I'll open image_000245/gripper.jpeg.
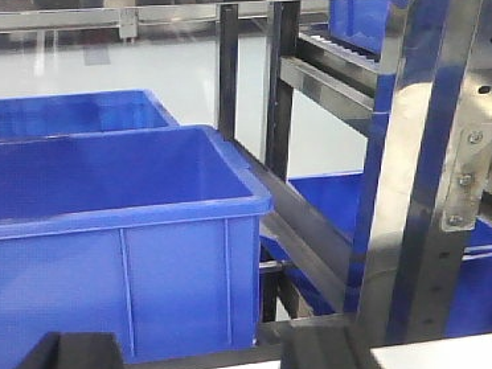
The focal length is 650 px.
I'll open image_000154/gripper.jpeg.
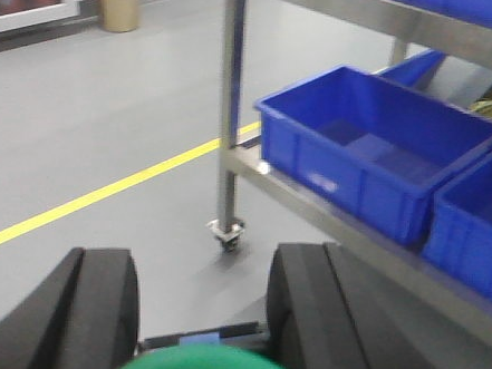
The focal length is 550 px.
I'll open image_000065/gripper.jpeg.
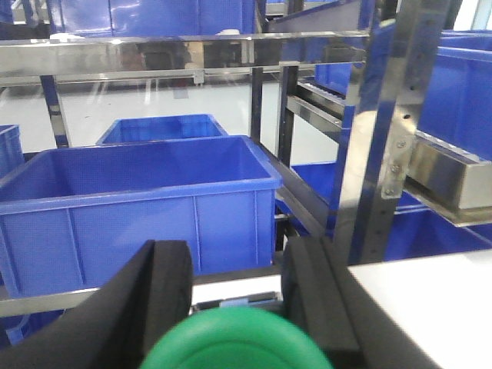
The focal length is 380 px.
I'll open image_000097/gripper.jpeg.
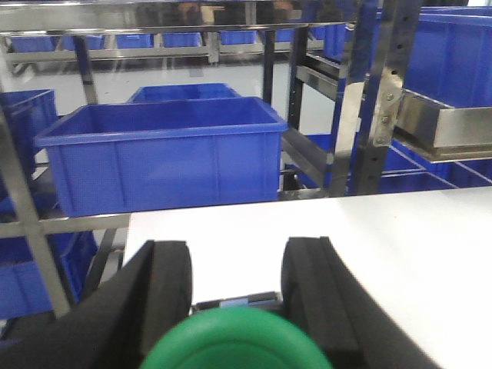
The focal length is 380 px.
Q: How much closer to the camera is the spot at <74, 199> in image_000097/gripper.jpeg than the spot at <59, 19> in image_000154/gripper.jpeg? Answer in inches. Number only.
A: 90.8
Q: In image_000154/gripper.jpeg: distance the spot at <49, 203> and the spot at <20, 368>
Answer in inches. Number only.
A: 73.5
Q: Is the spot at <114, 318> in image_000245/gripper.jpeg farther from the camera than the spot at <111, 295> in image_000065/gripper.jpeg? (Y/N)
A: Y
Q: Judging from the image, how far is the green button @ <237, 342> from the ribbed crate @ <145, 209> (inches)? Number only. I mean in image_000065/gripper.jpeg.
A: 21.1
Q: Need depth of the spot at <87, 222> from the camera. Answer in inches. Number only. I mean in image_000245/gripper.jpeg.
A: 22.5
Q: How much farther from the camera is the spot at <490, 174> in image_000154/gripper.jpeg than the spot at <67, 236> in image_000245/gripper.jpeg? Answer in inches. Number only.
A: 24.7
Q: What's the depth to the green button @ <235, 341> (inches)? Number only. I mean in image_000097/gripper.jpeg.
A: 2.9
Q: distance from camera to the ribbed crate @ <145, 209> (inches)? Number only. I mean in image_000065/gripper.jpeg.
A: 23.3
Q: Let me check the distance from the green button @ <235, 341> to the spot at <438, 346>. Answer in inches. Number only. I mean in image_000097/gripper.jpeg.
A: 19.3
